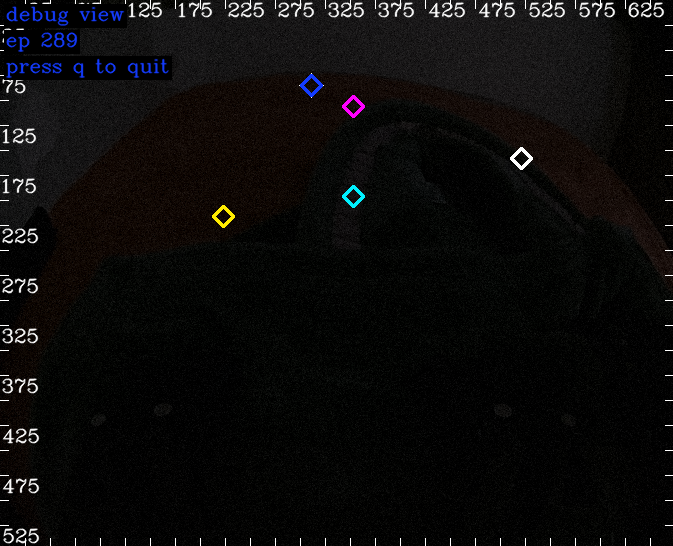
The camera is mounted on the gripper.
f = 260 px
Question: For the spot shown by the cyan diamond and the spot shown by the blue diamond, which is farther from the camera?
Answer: spot shown by the blue diamond

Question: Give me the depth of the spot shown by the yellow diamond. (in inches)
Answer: 8.6

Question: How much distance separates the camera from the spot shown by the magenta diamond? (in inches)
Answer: 15.5

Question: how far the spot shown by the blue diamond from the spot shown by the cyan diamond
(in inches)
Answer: 21.5

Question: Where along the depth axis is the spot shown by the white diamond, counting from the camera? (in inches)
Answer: 7.6

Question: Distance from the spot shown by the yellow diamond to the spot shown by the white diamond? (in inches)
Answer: 12.1

